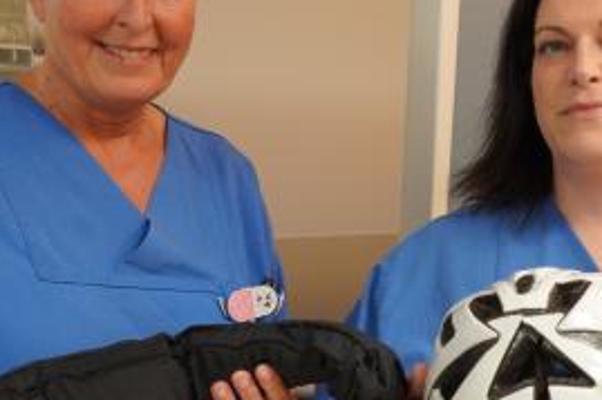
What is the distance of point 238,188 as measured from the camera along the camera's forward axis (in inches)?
47.7

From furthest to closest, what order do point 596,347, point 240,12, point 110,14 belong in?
point 240,12 → point 110,14 → point 596,347

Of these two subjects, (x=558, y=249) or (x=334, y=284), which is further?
(x=334, y=284)

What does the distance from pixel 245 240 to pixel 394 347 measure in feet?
0.84

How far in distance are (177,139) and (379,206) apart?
229 centimetres

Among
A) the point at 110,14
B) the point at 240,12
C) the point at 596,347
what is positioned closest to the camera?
the point at 596,347

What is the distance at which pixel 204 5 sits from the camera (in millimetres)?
3063

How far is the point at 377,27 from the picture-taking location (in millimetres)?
3333

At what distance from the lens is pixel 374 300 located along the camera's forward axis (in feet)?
3.89

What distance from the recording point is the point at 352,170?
336cm

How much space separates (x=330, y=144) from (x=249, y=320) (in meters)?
2.20

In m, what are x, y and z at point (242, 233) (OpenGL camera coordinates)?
(-0.08, -0.05, -1.19)

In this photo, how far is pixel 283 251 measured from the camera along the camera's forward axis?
3.27m

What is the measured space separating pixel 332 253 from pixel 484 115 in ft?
6.19

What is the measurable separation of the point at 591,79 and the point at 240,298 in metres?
0.53

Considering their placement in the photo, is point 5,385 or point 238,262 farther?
point 238,262

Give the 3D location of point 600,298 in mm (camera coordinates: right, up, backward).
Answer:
(321, -105, -874)

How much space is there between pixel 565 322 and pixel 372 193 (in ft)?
8.39

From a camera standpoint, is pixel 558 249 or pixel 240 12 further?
pixel 240 12

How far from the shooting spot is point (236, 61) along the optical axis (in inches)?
123

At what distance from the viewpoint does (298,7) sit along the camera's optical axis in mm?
3196

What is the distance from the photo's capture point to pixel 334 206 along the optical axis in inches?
132

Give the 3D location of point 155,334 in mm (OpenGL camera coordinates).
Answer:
(-169, -160, -1031)
